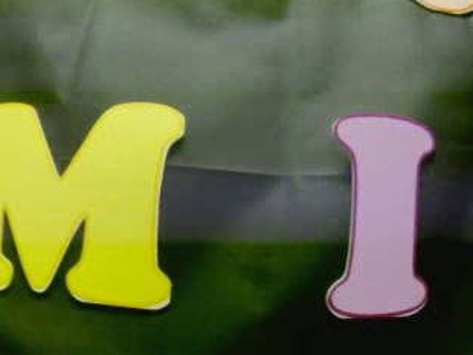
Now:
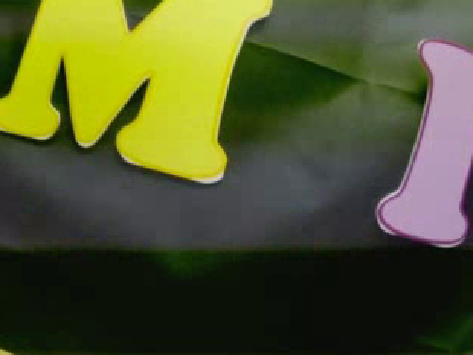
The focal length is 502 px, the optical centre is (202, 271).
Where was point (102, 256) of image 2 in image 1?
out of view
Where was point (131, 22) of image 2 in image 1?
[60, 166]
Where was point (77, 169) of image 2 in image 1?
[37, 313]
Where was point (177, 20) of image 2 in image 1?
[101, 158]
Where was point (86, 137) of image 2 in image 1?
[39, 283]
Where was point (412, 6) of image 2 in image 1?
[324, 86]
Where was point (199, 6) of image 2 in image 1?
[118, 140]
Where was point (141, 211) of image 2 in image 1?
[102, 344]
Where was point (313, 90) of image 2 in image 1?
[241, 196]
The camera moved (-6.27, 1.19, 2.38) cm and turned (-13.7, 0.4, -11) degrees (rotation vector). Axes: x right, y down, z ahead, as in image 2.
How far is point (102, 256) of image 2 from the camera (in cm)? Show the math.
In image 1: out of view, so can't triangulate
Depth by eye: about 72.4 cm
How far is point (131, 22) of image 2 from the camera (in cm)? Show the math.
In image 1: (60, 166)
Lens distortion: too large to triangulate
Depth by eye: about 63.2 cm
